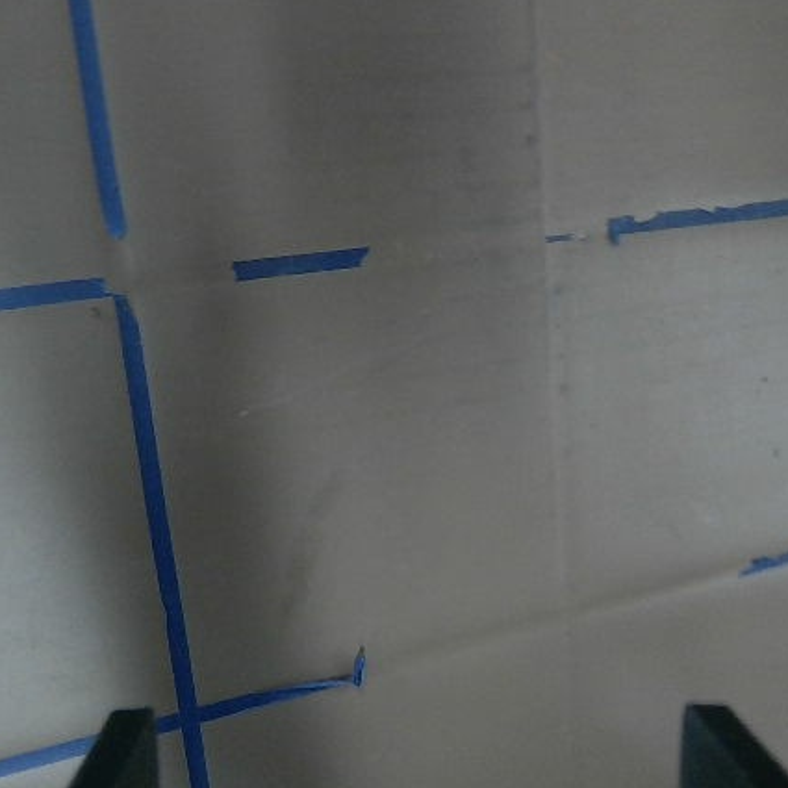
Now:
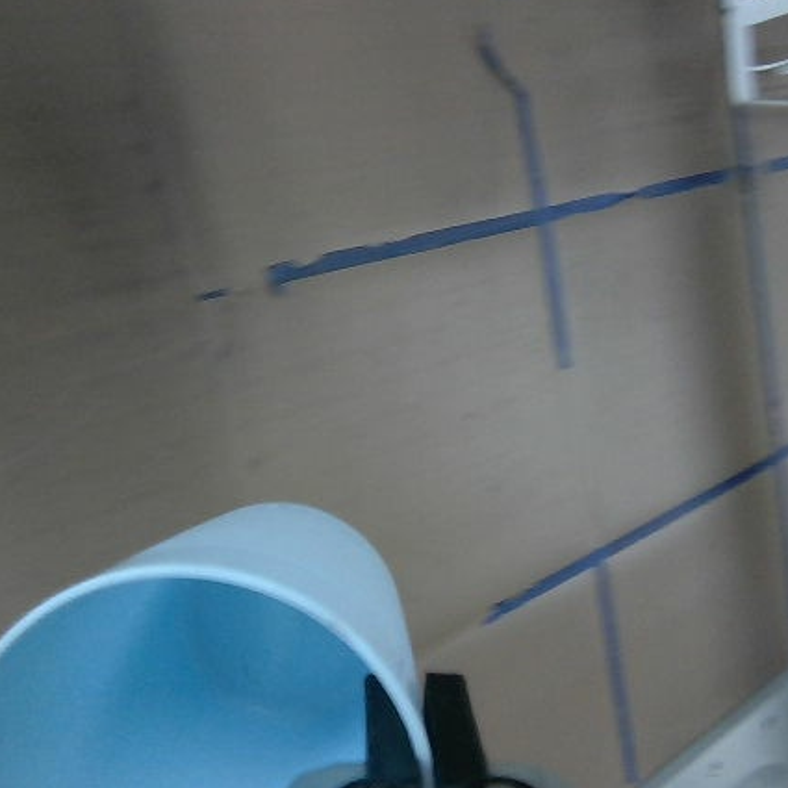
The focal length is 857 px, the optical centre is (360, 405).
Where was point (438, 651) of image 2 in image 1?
[694, 589]
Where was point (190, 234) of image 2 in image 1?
[549, 183]
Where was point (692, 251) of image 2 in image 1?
out of view
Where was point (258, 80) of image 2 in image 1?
[632, 49]
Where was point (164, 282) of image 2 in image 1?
[521, 223]
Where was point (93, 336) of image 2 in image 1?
[459, 262]
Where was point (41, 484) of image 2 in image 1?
[400, 377]
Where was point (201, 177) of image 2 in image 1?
[568, 133]
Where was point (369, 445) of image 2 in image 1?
[668, 392]
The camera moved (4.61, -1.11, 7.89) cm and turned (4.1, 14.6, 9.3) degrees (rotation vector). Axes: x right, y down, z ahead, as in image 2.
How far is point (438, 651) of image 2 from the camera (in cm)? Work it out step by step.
Same point in image 1: (694, 589)
Lens distortion: small
Corrected for the turn = (694, 589) rotated by (-4.1, -14.6, -9.3) degrees = (493, 603)
Shift in x = 493 − 438 = 55 px
Pixels from centre = 493 − 360 = 133 px
Depth = (focal length × move right − pixels from centre × move ahead) / shift = (857 × 4.61 − 133 × 7.89) / 55 = (3950.77 − 1049.37) / 55 = 2901.4 / 55 = 52.8 cm
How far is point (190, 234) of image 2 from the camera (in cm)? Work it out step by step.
Same point in image 1: (549, 183)
Lens distortion: small
Corrected for the turn = (549, 183) rotated by (-4.1, -14.6, -9.3) degrees = (295, 242)
Shift in x = 295 − 190 = 105 px
Pixels from centre = 295 − 360 = -65 px
Depth = (focal length × move right − pixels from centre × move ahead) / shift = (857 × 4.61 − (-65) × 7.89) / 105 = (3950.77 − (-512.85)) / 105 = 4463.62 / 105 = 42.5 cm
